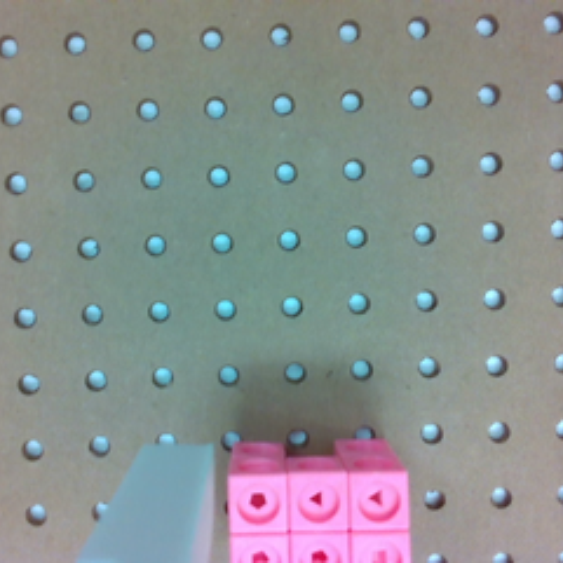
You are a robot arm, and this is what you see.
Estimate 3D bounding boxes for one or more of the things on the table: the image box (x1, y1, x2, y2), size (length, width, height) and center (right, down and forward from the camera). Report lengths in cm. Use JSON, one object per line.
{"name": "pink plastic block", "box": [335, 439, 411, 533], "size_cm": [2.1, 1.9, 4.1], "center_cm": [3.1, 6.9, 25.6]}
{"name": "pink plastic block", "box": [228, 443, 289, 535], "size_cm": [2.0, 1.9, 4.5], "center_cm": [-0.8, 6.9, 25.2]}

